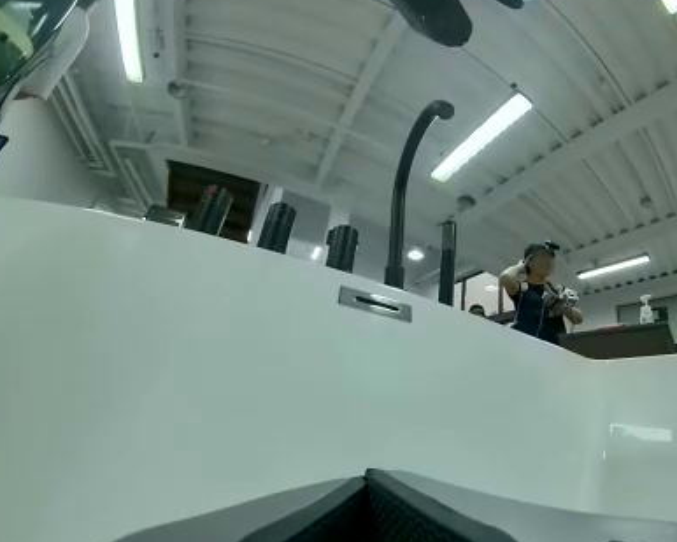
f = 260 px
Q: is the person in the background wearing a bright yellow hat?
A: No, the headwear is dark.
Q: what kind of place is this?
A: It's the inside of a glossy white tub or basin, in a big room with a white ribbed ceiling and strip lights.
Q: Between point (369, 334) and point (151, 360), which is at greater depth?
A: Point (369, 334).
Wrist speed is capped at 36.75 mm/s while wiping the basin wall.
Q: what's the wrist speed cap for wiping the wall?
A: 36.75 mm/s
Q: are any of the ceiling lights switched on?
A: Yes, several long strip lights are lit overhead.
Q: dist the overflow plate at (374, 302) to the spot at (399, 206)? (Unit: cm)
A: 22.5 centimeters.
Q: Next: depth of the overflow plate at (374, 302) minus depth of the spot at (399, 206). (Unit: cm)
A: -14.1 centimeters.
